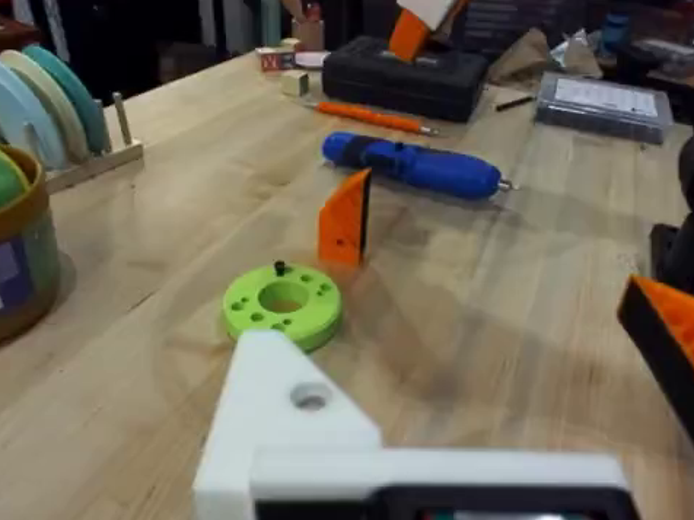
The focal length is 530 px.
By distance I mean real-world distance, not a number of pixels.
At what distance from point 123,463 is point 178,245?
0.22 m

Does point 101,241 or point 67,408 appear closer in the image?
point 67,408

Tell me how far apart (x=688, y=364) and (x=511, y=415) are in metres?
0.20

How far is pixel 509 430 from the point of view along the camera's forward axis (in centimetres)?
33.7

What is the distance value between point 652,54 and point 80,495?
5.021ft

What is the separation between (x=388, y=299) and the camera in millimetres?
439

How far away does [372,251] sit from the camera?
1.620 ft

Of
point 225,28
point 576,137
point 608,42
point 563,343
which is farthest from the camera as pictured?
point 225,28

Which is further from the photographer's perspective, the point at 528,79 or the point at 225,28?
the point at 225,28

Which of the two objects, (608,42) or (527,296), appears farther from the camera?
(608,42)

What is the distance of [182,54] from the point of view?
225.2 centimetres

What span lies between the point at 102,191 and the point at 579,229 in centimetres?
49.5

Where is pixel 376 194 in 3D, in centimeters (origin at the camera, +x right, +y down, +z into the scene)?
(3.3, -7.2, 58.4)

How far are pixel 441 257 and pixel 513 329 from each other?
10.6cm

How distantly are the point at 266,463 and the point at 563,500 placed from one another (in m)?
0.06

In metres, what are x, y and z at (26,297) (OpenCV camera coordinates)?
(-0.219, 0.026, 0.379)

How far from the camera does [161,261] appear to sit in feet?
1.53

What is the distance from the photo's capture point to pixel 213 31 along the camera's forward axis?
105.38 inches

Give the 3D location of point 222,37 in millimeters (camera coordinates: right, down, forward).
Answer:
(-617, -1111, 2700)

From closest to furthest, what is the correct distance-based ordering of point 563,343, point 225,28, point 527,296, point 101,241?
point 563,343 < point 527,296 < point 101,241 < point 225,28

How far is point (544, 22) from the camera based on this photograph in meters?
1.72

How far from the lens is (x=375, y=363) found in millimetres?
381

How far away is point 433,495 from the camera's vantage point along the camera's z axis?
0.10 meters
